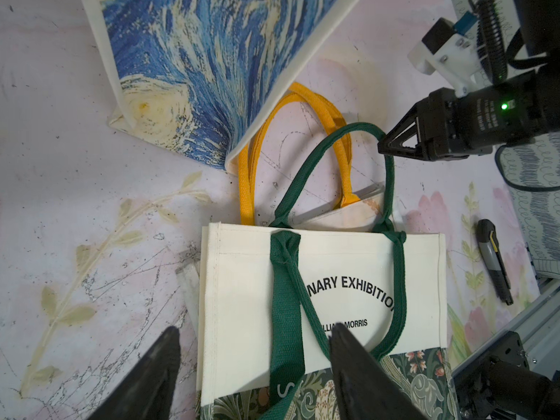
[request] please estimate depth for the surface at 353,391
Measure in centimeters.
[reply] ~8.1 cm
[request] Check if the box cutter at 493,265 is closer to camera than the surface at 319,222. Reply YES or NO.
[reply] NO
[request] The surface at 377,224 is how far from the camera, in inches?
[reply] ~14.5 in
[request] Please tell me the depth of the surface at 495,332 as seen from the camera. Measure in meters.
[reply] ~0.479 m
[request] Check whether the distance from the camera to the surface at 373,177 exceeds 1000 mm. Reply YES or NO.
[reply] NO
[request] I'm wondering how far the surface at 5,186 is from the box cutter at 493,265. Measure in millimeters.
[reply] ~696 mm
